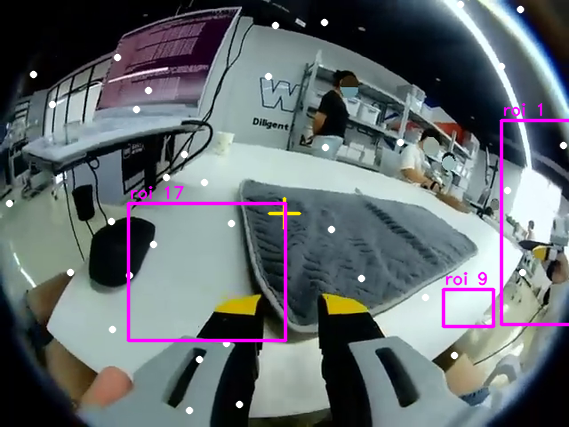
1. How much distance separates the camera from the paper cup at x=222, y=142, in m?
0.631 meters
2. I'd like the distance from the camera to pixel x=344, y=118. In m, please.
1.530 meters
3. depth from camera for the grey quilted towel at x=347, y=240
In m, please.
0.268 meters
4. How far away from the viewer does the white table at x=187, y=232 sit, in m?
0.216 meters
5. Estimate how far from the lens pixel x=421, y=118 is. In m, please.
2.305 meters
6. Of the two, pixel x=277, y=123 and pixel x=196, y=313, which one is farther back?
Pixel x=277, y=123
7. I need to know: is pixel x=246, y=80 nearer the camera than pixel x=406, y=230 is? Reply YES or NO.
NO
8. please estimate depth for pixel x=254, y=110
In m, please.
2.409 meters
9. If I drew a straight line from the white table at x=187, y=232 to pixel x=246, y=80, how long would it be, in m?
2.774 meters
